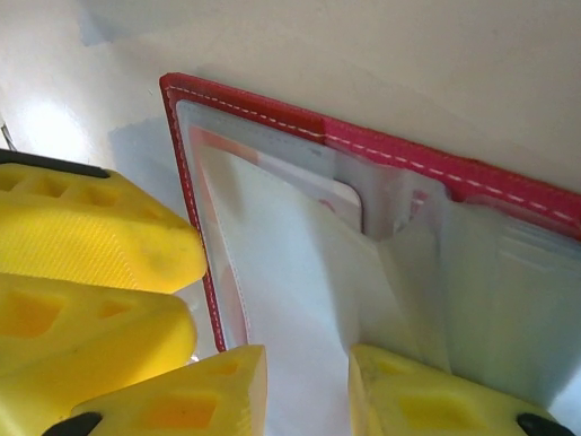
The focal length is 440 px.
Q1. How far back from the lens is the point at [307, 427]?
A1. Somewhere near 143 millimeters.

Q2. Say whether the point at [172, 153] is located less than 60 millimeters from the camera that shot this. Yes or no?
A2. No

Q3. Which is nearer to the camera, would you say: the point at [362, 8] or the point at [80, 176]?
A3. It's the point at [362, 8].

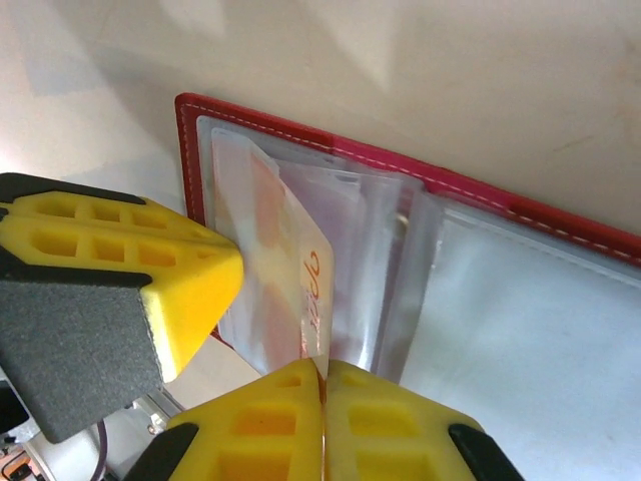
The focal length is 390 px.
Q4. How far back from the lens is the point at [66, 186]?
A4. Somewhere near 120 millimeters.

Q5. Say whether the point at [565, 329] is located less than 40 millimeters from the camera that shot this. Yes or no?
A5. No

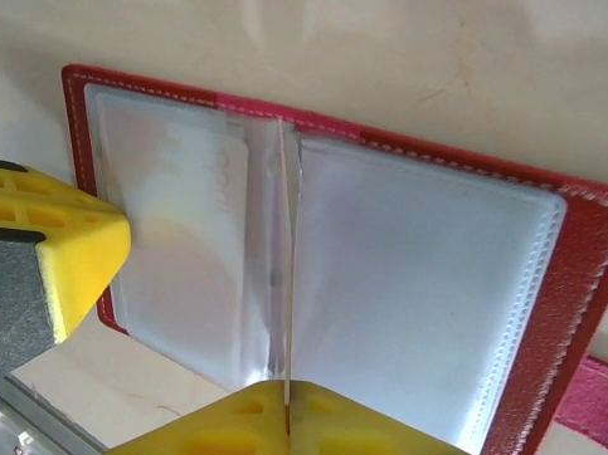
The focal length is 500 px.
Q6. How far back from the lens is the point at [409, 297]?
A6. Somewhere near 116 millimeters.

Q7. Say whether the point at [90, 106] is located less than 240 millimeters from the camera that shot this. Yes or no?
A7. Yes

